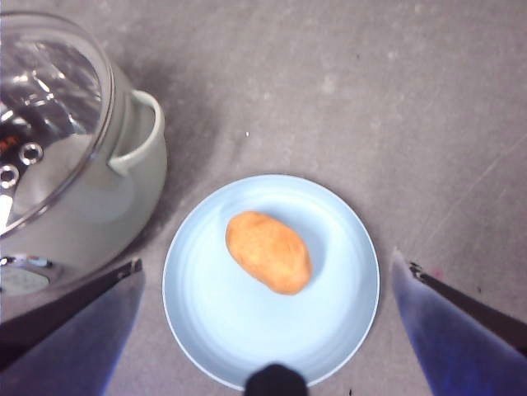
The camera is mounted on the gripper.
Q1. Scanning the photo bottom row first and moving up, which gets encountered earlier, the lid or the orange-brown potato?
A. the orange-brown potato
B. the lid
A1. A

Q2. In a horizontally flipped copy of this photo, which side of the lid would the orange-brown potato be on: left or right?
A. left
B. right
A2. A

Q3. Which is safer from a crop that removes the top part of the photo, the lid or the orange-brown potato?
A. the orange-brown potato
B. the lid
A3. A

Q4. To help a person at the camera spot the orange-brown potato, should I tell them it's right or left of the lid?
A. left
B. right
A4. B

Q5. Is the claim 'the pot at pixel [77, 115] is not on the left side of the photo' correct?
A. yes
B. no
A5. B

